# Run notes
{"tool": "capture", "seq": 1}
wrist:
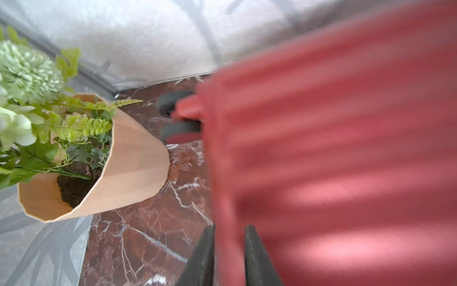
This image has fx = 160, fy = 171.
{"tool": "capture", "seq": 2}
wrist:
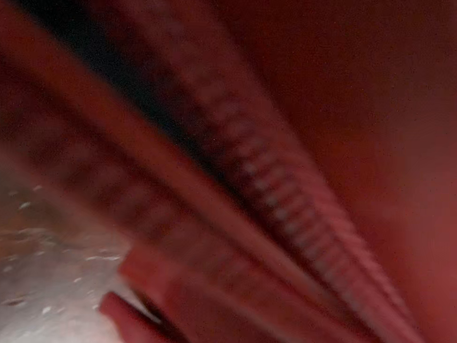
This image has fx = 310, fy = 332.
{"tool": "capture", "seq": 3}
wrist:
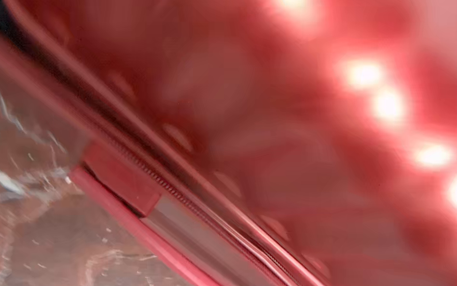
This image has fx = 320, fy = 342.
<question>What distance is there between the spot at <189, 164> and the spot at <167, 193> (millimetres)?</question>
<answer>24 mm</answer>
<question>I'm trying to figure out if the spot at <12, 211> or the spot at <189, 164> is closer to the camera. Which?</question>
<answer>the spot at <189, 164></answer>
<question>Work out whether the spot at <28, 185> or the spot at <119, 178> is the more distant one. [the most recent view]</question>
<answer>the spot at <28, 185></answer>
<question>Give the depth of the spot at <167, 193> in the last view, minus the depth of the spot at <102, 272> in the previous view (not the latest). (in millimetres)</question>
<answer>31 mm</answer>
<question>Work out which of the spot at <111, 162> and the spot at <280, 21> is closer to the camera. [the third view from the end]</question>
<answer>the spot at <111, 162></answer>
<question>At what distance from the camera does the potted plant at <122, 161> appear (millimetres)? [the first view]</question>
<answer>259 mm</answer>
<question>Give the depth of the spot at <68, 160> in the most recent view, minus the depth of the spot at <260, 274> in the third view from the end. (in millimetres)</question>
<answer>186 mm</answer>
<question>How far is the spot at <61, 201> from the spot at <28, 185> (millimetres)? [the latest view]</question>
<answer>24 mm</answer>
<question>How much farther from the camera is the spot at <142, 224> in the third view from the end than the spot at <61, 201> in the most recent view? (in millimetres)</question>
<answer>155 mm</answer>
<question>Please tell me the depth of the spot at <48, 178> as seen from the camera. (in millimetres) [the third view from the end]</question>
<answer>305 mm</answer>
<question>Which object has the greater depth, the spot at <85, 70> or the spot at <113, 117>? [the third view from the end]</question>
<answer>the spot at <85, 70></answer>
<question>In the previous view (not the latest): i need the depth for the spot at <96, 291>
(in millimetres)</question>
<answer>136 mm</answer>
